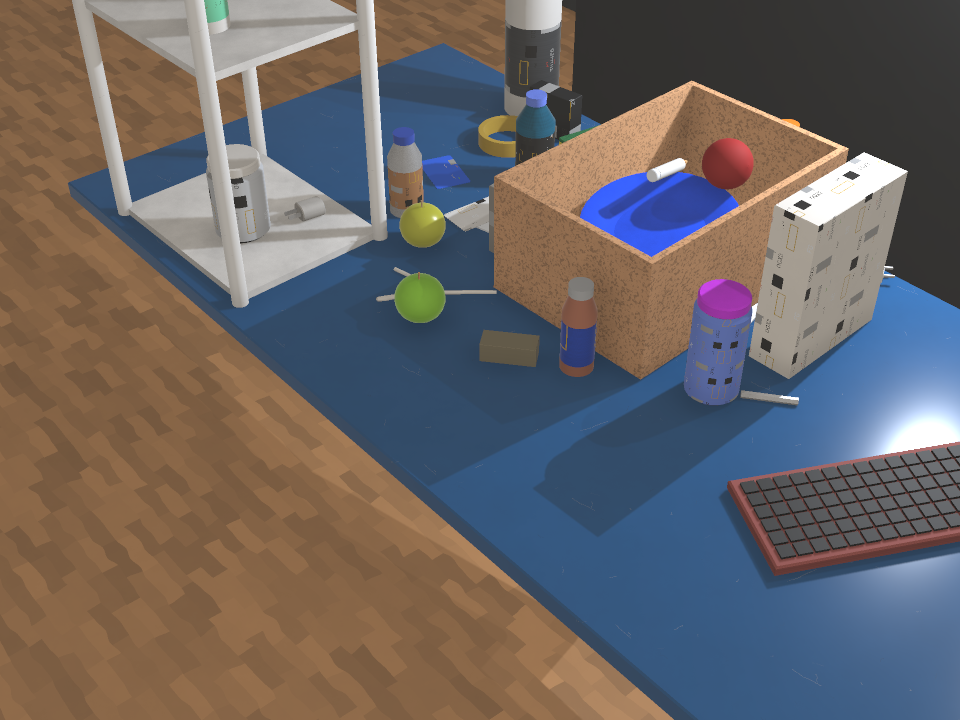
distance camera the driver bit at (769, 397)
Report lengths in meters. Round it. 1.5 meters.
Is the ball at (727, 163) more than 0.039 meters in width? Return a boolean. True
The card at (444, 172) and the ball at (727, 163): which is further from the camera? The card.
